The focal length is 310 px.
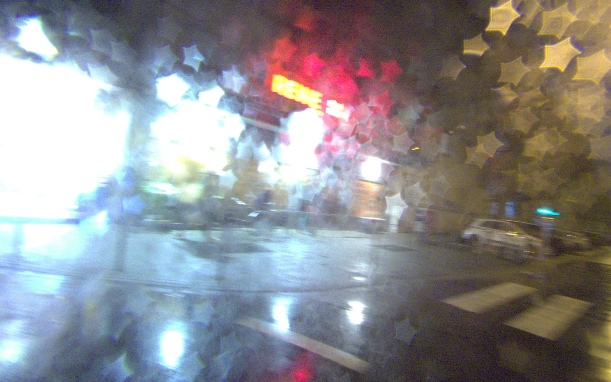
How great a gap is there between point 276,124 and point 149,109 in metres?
3.48

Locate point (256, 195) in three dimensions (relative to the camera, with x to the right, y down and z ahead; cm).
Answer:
(-177, -14, 1112)

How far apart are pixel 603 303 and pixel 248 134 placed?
10408mm

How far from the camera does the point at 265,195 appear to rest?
983cm

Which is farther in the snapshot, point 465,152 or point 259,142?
point 465,152

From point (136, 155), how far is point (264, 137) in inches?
165

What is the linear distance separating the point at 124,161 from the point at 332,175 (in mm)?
8020

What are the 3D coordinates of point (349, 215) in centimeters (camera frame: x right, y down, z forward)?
(201, 70, 1470)

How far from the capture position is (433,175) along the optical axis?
2026 cm

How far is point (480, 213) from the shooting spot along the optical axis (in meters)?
26.4

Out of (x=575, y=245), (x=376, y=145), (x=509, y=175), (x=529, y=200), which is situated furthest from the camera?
(x=529, y=200)

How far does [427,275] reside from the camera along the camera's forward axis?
7.60 meters

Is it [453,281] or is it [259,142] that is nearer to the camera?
[453,281]

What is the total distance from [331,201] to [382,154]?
2.90 meters

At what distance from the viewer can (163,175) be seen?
8.94 m

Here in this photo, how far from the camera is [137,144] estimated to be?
8.37 meters

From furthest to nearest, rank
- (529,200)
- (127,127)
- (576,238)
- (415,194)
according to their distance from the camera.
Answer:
(529,200)
(576,238)
(415,194)
(127,127)

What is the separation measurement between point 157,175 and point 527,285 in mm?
10143

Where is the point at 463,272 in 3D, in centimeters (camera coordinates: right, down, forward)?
(439, 196, 881)

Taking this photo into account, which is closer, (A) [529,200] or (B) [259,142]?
(B) [259,142]

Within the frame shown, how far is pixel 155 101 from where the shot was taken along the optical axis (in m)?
8.61

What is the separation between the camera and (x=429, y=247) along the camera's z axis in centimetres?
1285

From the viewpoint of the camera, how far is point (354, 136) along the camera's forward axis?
13.2 metres
